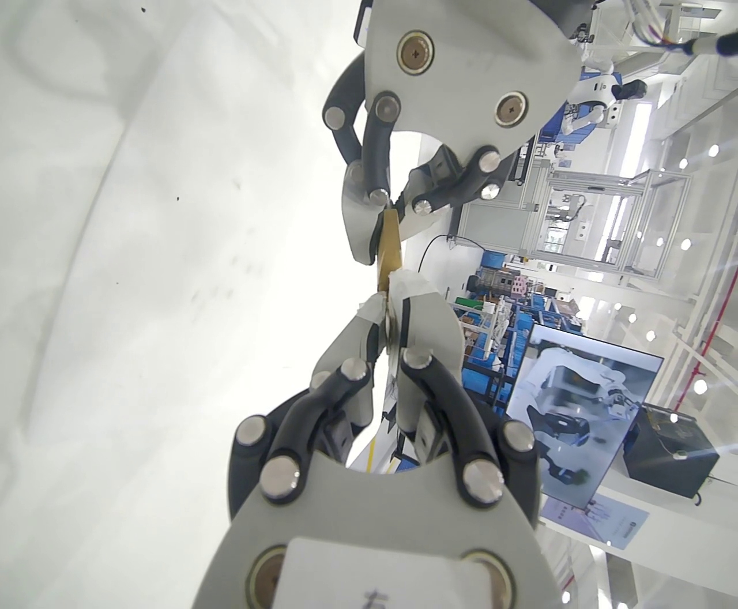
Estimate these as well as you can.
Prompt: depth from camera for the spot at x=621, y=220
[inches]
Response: about 108 inches

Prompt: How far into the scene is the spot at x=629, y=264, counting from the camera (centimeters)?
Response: about 273 centimeters

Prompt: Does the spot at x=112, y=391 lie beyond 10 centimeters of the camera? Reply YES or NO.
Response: YES

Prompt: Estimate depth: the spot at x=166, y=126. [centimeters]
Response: about 16 centimeters

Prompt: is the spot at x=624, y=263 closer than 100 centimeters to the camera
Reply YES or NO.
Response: NO

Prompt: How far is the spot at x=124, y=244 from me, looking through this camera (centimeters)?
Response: about 16 centimeters

